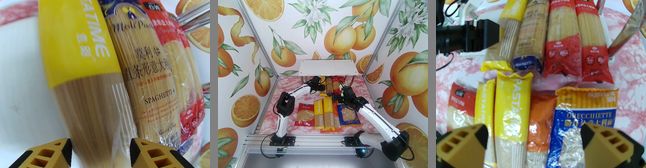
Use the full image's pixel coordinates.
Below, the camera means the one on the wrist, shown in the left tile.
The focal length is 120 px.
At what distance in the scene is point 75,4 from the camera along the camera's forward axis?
4.06 inches

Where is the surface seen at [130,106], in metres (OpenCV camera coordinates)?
(0.025, 0.023, 0.113)

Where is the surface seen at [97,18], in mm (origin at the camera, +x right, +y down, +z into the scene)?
(-7, -70, 111)

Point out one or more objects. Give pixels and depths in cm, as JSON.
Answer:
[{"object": "blue pack", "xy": [145, 74], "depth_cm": 12.2}, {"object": "yellow pack", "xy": [76, 48], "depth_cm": 9.5}]

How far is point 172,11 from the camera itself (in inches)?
15.15

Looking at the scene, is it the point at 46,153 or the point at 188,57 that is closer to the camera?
the point at 46,153

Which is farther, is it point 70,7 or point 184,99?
point 184,99

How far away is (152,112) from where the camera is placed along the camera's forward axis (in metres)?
0.118

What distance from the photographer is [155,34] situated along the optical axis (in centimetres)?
13.6

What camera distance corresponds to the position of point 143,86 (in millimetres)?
121

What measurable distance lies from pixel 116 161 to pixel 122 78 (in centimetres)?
8.3

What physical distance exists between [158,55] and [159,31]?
0.058m

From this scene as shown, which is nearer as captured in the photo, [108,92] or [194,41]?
[108,92]

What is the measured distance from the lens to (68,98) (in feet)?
0.299

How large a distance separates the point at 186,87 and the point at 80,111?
6.27 inches

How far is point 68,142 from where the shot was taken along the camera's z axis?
0.082m

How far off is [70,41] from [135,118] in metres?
0.099

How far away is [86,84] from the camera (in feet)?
0.308
